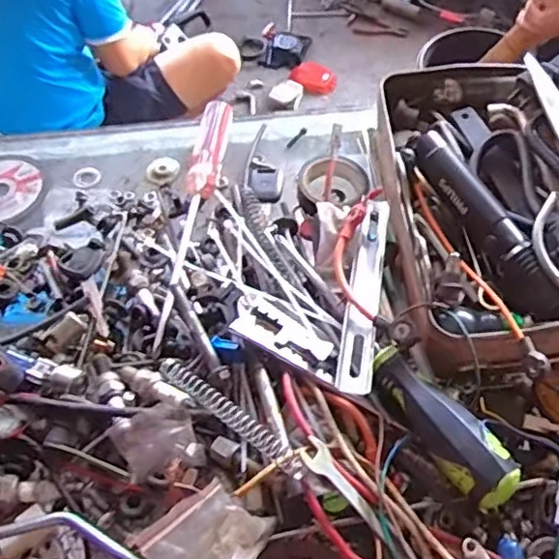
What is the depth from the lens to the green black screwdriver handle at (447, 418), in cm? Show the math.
Edges: (374, 361), (511, 497)
Real size across the line of sight ≈ 11.2 cm
Apparent size = √((511 - 374)² + (497 - 361)²) = 193 px
Focal length ≈ 610 px
Depth = focal length · real size / apparent size = 610 · 11.2 / 193 = 35.4 cm
